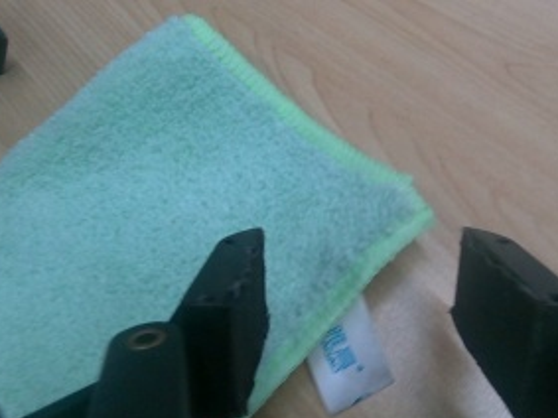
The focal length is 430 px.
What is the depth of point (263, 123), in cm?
15.0
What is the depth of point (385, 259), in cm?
12.5
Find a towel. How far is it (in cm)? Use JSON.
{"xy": [178, 158], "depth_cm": 14.8}
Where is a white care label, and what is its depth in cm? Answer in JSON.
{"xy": [348, 359], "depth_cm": 12.3}
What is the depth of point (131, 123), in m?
0.152
